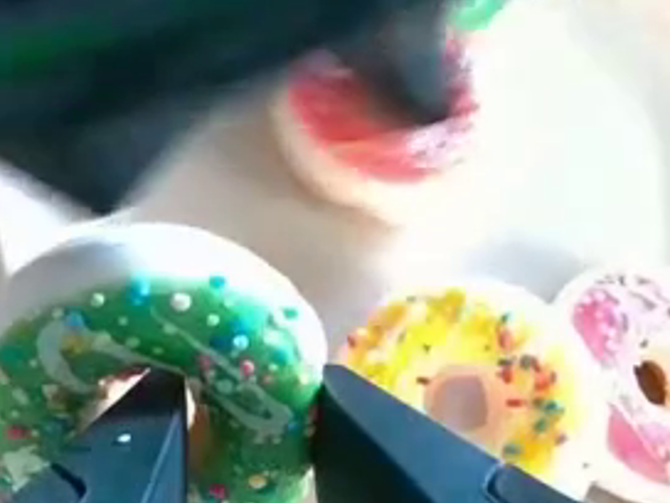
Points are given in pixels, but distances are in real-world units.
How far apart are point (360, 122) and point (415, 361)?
5.3cm

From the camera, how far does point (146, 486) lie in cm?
6.8

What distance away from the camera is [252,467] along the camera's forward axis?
0.098 metres

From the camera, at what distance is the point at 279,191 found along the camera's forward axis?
17.7 centimetres

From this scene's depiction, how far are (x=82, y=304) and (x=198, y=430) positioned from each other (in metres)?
0.022

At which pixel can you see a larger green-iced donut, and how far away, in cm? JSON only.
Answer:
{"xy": [208, 343], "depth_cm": 9.0}

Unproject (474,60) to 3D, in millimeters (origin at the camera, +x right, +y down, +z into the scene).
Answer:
(33, -48, 211)

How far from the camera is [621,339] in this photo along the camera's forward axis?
175mm

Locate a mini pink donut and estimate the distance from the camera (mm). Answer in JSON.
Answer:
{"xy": [663, 380], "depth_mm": 178}

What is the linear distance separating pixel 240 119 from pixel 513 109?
0.235ft

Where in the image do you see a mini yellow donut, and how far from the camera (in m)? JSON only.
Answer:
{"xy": [452, 385], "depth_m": 0.158}

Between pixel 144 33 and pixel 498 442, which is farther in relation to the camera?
pixel 498 442

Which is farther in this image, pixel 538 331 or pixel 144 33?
pixel 538 331

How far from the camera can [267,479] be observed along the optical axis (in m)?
0.099

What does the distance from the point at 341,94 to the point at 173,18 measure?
9.6cm

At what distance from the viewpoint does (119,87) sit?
0.079m

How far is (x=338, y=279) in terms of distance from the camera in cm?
17.5

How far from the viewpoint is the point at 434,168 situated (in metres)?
0.184

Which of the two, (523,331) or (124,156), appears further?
(523,331)

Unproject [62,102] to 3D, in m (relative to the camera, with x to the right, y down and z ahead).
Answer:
(-0.027, -0.015, 0.077)
